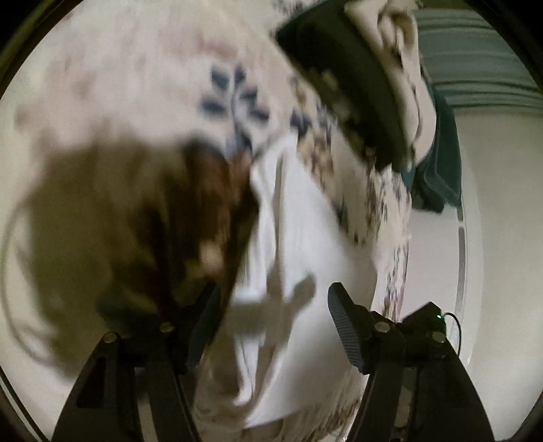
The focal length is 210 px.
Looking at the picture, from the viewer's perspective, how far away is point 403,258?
0.698 m

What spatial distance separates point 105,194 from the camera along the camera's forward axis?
0.081 metres

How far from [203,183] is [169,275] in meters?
0.062

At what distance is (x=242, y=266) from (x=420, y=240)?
1107mm

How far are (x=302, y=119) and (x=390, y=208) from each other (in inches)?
17.03

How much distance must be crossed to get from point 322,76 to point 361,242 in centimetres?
27.5

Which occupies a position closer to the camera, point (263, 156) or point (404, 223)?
point (263, 156)

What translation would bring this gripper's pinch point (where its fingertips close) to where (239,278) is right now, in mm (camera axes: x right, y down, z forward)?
(-24, 2, 11)

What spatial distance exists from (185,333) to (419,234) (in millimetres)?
1178

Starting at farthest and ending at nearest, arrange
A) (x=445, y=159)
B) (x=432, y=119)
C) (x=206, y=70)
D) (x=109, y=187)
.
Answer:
(x=445, y=159)
(x=432, y=119)
(x=206, y=70)
(x=109, y=187)

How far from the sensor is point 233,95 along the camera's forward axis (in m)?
0.143

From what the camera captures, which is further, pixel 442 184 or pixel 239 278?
pixel 442 184

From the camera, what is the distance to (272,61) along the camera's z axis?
0.580ft

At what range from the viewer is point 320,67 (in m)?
0.198

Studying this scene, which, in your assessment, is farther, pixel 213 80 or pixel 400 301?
pixel 400 301

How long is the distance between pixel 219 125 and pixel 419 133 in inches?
11.96

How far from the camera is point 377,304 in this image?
0.440 metres

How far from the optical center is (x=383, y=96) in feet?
0.668

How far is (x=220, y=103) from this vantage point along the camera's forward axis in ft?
0.442

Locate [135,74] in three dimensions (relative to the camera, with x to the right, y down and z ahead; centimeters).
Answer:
(-8.9, -9.6, 8.2)

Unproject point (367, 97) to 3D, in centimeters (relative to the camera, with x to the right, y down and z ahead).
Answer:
(12.4, -17.0, 21.5)

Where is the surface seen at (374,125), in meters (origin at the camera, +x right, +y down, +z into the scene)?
(0.152, -0.151, 0.260)

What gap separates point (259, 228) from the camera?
0.153 metres

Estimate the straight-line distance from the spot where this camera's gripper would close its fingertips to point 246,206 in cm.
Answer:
5.9

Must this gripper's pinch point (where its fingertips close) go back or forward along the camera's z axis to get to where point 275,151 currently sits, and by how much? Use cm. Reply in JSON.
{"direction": "forward", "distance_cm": 4.2}

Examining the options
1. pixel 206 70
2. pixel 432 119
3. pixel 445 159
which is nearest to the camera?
pixel 206 70

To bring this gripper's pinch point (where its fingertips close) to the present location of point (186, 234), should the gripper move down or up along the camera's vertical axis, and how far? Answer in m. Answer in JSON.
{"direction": "up", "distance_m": 0.030}
